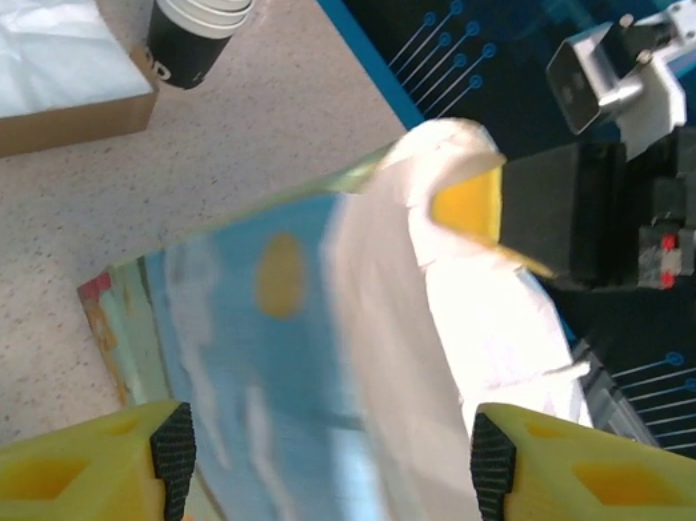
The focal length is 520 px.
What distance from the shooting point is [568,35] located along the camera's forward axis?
597mm

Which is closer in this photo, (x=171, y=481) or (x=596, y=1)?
(x=171, y=481)

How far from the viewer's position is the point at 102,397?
0.38 m

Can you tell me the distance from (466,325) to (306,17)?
0.60 metres

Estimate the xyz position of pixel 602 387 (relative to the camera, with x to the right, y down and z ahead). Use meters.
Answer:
(0.331, 0.165, 0.699)

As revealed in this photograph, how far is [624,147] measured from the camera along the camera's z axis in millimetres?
235

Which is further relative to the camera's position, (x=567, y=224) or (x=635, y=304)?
(x=635, y=304)

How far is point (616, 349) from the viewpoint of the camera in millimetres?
699

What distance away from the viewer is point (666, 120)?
0.23 meters

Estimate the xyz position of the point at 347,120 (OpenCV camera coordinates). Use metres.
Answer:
(-0.001, -0.180, 0.661)

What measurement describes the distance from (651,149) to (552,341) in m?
0.09

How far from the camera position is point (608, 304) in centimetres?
68.4

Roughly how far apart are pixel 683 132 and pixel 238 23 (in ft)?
1.28

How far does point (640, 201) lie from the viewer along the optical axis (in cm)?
21.4

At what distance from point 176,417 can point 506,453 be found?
5.2 cm

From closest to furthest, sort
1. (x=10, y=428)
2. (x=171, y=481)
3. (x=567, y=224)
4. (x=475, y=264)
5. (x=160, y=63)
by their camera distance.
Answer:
(x=171, y=481) < (x=567, y=224) < (x=475, y=264) < (x=10, y=428) < (x=160, y=63)

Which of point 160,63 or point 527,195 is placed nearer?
point 527,195

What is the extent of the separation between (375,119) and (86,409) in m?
0.49

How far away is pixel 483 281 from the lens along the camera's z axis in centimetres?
25.4

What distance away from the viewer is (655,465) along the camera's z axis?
70 millimetres

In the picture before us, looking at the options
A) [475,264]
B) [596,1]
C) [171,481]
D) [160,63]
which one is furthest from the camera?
[596,1]

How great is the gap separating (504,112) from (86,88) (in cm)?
50.3

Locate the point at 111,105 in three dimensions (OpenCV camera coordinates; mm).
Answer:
(-203, -132, 428)
